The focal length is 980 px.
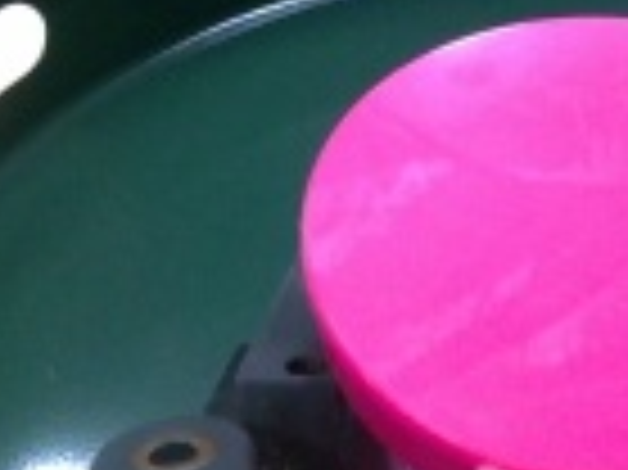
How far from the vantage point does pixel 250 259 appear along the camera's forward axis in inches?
8.83

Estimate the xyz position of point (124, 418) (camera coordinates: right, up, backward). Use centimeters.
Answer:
(-3.6, -3.6, -20.1)

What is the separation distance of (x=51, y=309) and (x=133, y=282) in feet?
0.057

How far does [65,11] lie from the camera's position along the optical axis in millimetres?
251

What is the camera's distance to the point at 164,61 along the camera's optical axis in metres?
0.273

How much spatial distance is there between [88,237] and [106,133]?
0.113ft

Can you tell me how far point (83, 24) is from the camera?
256 millimetres

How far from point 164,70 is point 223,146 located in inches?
1.42

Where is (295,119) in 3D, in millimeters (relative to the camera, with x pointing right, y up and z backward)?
(-4, 29, -253)

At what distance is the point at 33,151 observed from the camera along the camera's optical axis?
255 millimetres

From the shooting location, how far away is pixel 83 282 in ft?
0.741

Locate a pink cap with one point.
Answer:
(625,250)

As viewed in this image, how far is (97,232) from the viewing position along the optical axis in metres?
0.236

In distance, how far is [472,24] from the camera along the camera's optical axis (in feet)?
0.892

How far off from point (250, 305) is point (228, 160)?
0.152ft
